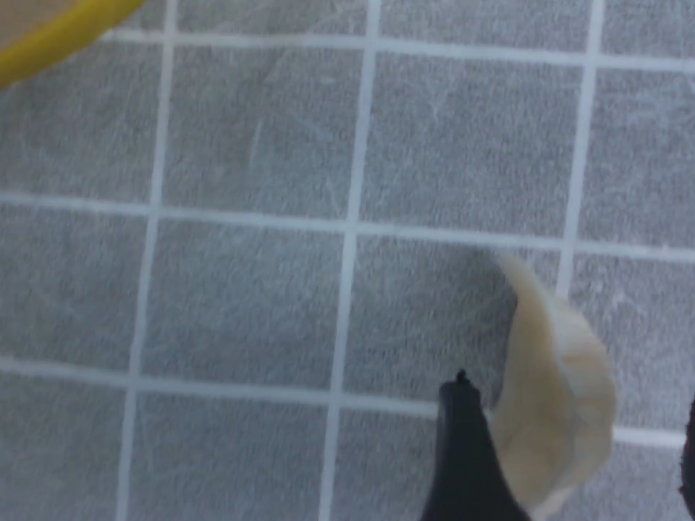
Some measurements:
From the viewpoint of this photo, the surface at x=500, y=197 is 15 cm away.
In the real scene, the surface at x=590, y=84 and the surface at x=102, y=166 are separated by 11 cm, point to point.
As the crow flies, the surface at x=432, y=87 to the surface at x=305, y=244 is 5 cm.
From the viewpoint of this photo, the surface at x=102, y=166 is 16 cm away.
